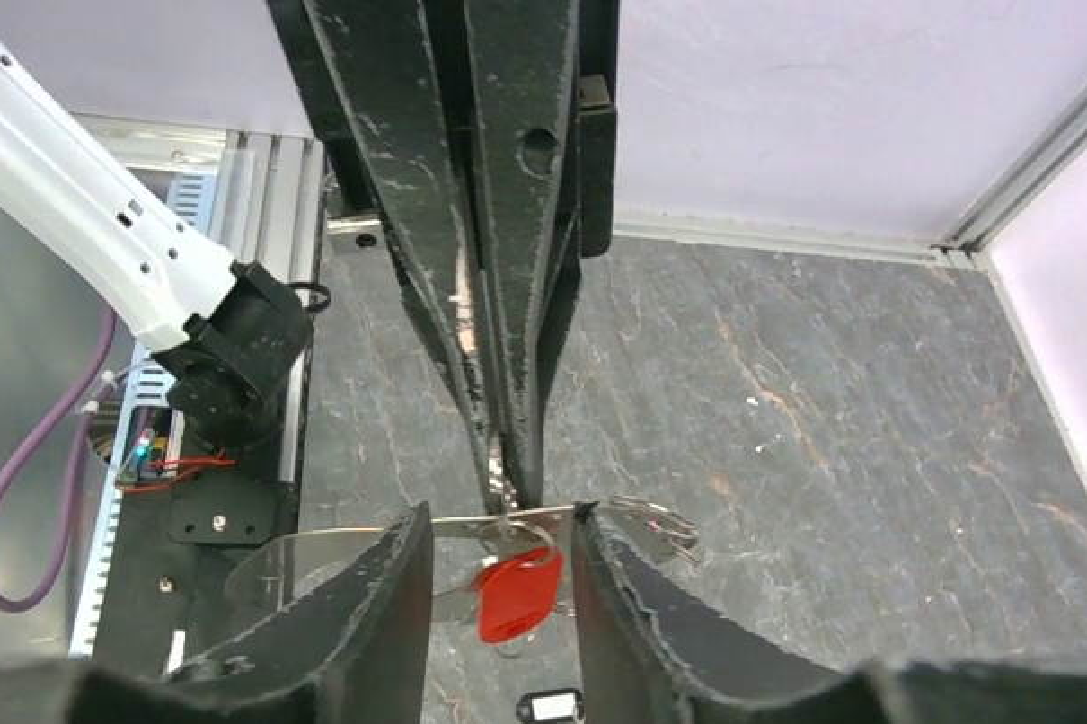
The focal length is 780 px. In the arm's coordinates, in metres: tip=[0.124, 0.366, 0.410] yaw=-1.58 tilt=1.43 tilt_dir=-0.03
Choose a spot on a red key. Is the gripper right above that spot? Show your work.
Red key: pixel (521, 579)
Going straight down, the gripper lands at: (477, 574)
Offset right in the image: about 0.010 m
Offset up in the image: about 0.000 m
Image right, in the arm's axes = (cos(yaw), sin(yaw)) = (cos(-1.58), sin(-1.58)) = (-0.009, -1.000)
Image up, in the arm's axes = (-sin(yaw), cos(yaw)) = (1.000, -0.009)
Move = offset right * image right + offset up * image up = 0.010 * (-0.009, -1.000) + 0.000 * (1.000, -0.009) = (0.000, -0.010) m
New position = tip + move = (0.124, 0.366) + (0.000, -0.010) = (0.124, 0.356) m
Distance to move = sqrt(0.000^2 + (-0.010)^2) = 0.010 m
Lined up (within 0.02 m)? 0.010 < 0.02, so yes
